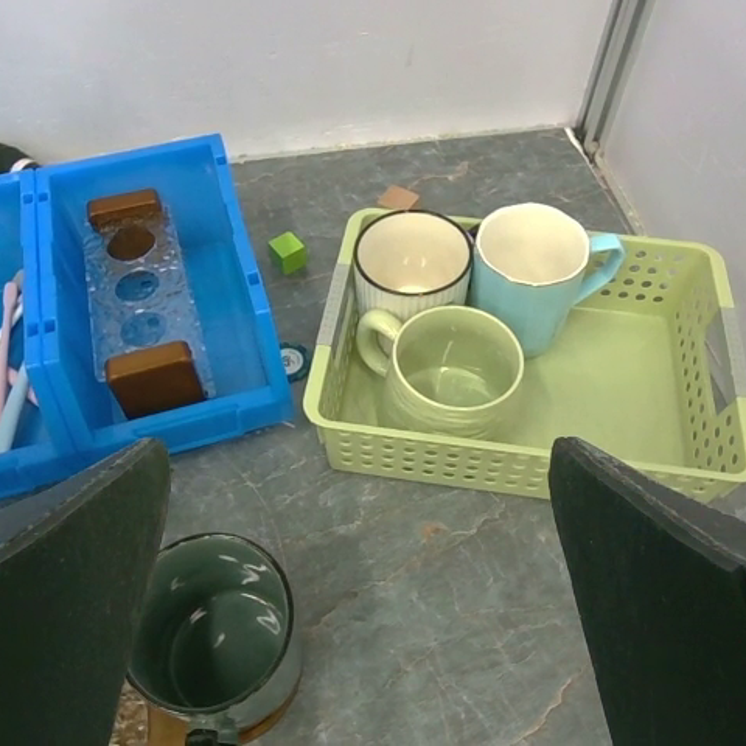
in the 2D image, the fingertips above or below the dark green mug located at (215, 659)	above
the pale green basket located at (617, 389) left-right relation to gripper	right
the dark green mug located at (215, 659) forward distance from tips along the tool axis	4 centimetres
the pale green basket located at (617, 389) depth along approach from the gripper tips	25 centimetres
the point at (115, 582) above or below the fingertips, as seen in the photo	below
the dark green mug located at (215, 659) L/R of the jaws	left
